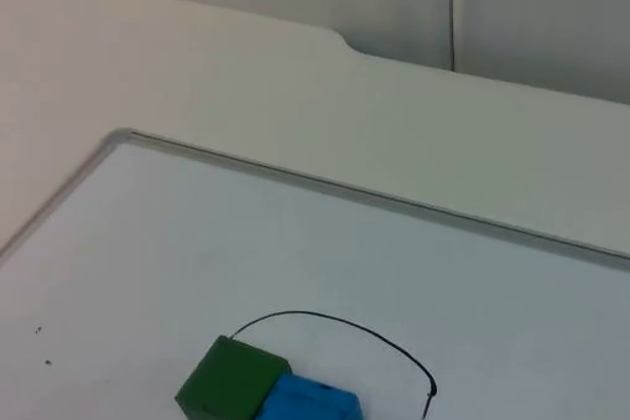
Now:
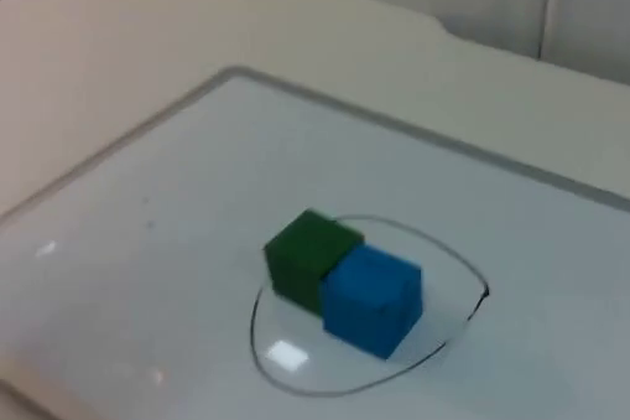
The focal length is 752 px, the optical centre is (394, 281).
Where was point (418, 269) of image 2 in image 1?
[354, 393]
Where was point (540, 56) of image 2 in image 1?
[454, 65]
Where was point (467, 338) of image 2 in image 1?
out of view
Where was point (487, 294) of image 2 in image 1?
[434, 392]
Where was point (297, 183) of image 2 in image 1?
[208, 278]
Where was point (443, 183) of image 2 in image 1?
[370, 252]
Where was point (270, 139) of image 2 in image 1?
[170, 223]
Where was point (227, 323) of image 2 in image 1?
out of view
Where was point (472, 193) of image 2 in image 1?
[402, 260]
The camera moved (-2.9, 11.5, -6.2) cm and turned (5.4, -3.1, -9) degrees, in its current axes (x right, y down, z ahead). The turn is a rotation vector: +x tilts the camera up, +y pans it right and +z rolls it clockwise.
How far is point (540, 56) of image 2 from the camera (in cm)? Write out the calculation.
Match in image 1: (454, 65)
Lens distortion: small
With the camera's turn undone = (454, 65) rotated by (-5.4, 3.1, 9) degrees = (520, 153)
Shift in y = 153 - 56 = 97 px
Pixels from centre = 153 - 281 = -128 px
Depth = (focal length · move down - pixels from centre · move ahead) / shift = (752 · 11.5 - (-128) · (-6.2)) / 97 = (8648 - 793.6) / 97 = 7854.4 / 97 = 81.0 cm
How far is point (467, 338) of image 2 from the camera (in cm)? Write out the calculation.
Match in image 1: out of view, so can't triangulate
Depth by eye ≈ 51.3 cm
